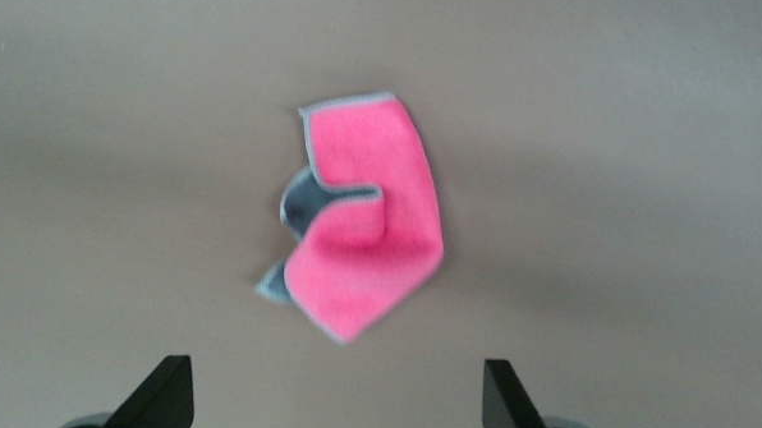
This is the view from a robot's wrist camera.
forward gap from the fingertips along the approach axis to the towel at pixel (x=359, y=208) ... 247 mm
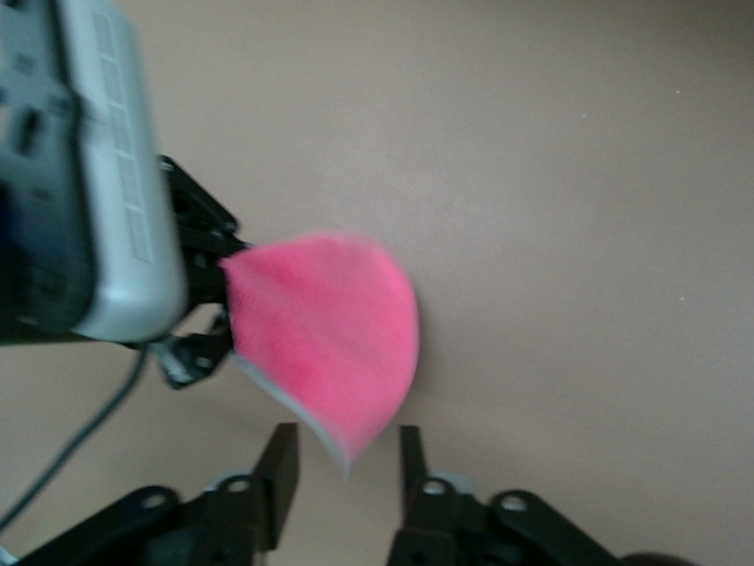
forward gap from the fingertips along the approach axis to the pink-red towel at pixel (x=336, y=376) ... 153 mm
